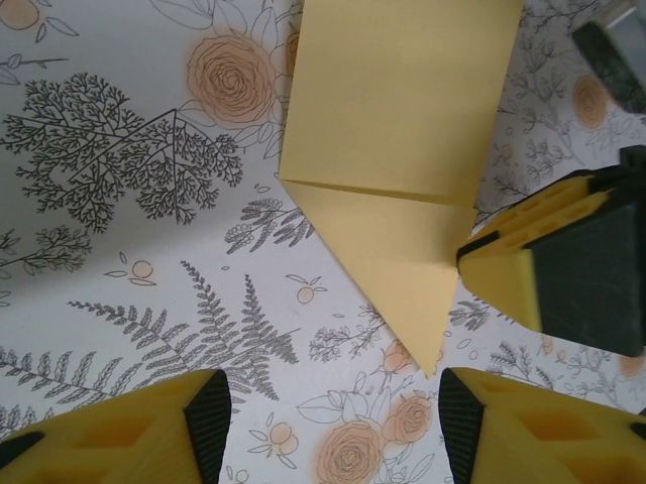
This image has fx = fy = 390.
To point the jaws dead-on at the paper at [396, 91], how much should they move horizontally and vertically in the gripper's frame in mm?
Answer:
29 millimeters right / 56 millimeters up
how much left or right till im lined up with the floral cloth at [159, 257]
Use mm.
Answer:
71 millimeters left
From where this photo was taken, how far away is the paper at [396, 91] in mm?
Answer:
174 millimeters
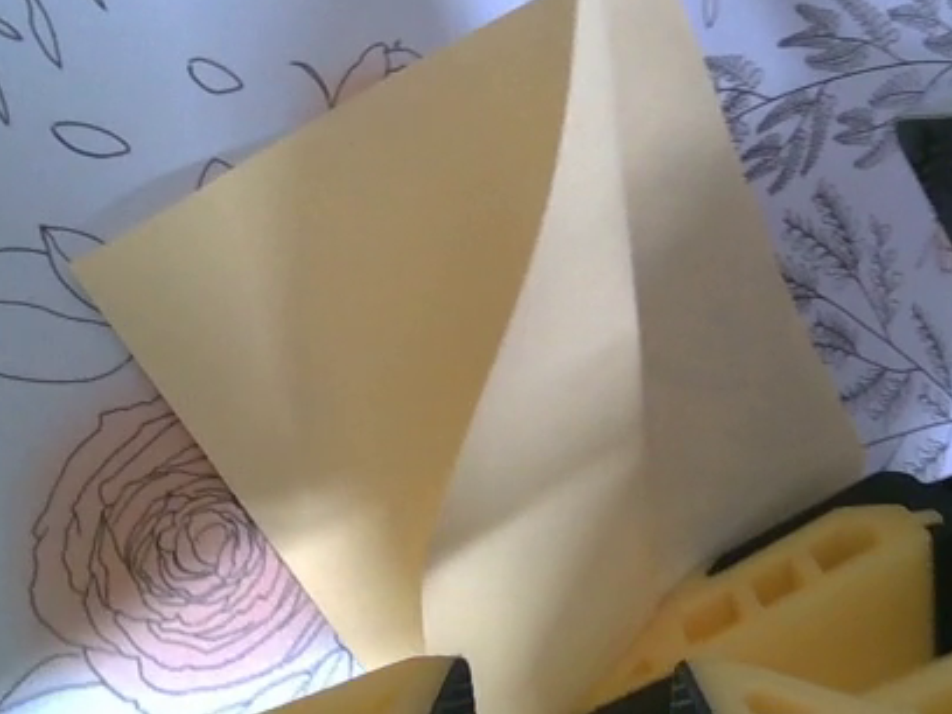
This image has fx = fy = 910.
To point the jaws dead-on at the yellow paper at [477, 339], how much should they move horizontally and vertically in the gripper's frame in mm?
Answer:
13 millimeters left / 21 millimeters up
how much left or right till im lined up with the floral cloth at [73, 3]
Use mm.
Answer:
54 millimeters left
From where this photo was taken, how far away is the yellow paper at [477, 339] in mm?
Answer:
125 millimeters
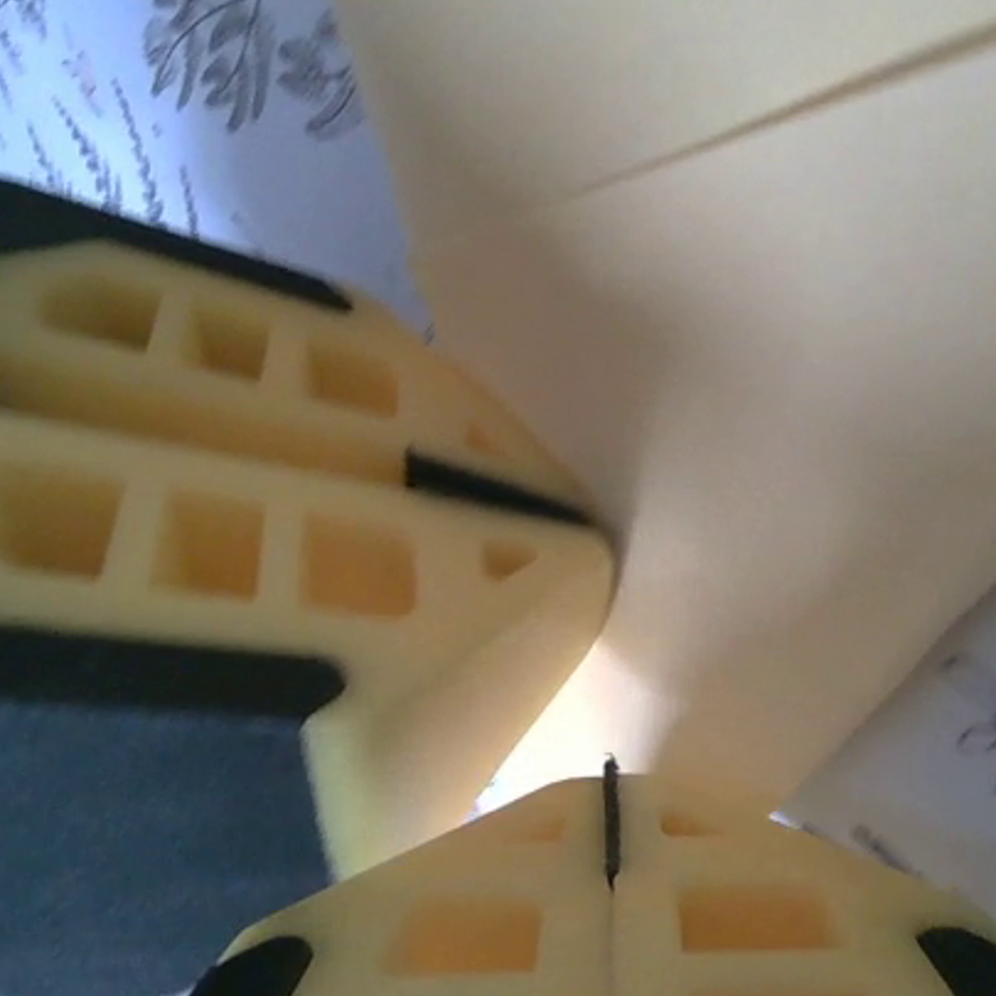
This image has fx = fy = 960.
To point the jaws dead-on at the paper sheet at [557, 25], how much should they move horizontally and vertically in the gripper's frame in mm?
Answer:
5 millimeters left / 70 millimeters up
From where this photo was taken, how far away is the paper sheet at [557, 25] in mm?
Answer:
83 millimeters
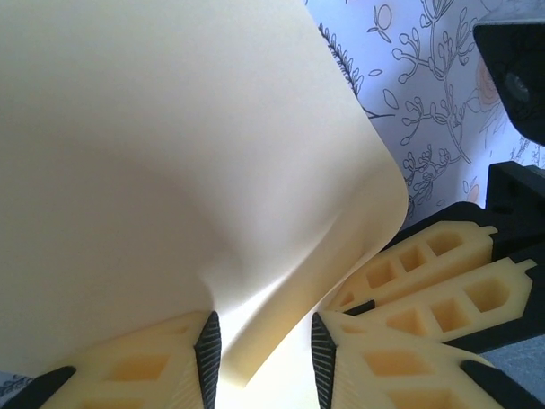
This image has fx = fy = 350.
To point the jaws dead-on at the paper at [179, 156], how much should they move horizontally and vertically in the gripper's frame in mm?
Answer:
20 millimeters left / 46 millimeters up
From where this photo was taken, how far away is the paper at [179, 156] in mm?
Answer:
77 millimeters
